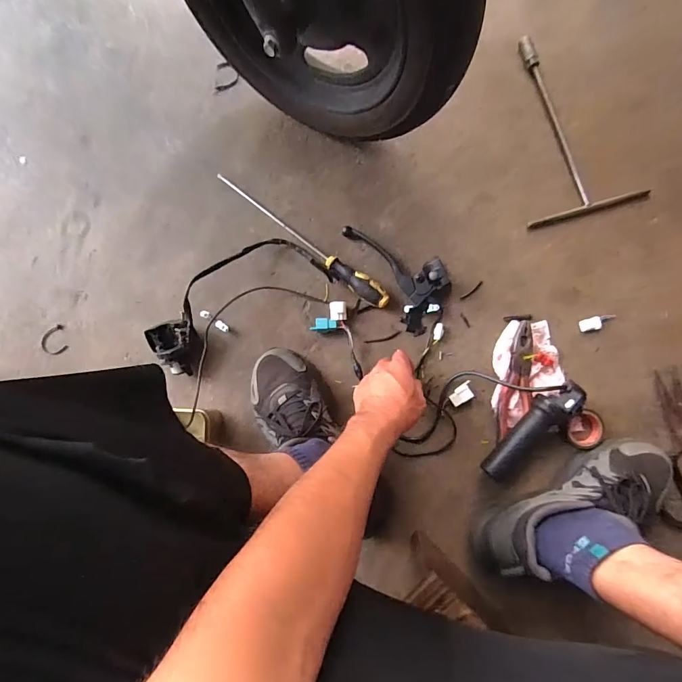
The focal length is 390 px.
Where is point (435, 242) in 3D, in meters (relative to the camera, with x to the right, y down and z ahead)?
(0.149, -0.156, 0.619)

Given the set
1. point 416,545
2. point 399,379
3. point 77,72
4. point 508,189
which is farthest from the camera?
point 77,72

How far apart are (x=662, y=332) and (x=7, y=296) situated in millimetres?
1041

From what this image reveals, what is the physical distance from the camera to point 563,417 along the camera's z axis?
51.9cm

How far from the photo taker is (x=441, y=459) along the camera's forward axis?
0.572m

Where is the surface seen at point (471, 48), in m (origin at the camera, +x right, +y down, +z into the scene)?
(0.142, -0.318, 0.425)

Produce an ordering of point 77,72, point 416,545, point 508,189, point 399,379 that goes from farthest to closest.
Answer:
point 77,72, point 508,189, point 416,545, point 399,379

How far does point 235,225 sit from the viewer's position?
63.5 cm

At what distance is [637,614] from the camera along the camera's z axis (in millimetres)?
376

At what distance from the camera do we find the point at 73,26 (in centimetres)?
71.0

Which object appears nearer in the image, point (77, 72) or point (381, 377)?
point (381, 377)

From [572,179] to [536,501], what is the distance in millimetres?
496

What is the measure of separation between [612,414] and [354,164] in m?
0.554

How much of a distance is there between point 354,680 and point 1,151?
3.030ft

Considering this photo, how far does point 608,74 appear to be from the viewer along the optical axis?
667 millimetres

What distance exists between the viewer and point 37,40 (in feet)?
2.337

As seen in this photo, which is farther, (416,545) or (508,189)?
(508,189)

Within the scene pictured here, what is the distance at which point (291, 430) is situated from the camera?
48.1cm

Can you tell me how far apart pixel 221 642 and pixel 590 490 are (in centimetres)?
47.0

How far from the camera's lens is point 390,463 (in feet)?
1.924

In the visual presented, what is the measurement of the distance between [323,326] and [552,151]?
1.510 feet

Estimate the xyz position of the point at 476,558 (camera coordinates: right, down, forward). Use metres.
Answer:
(0.180, 0.289, 0.519)

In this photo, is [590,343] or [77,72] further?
[77,72]
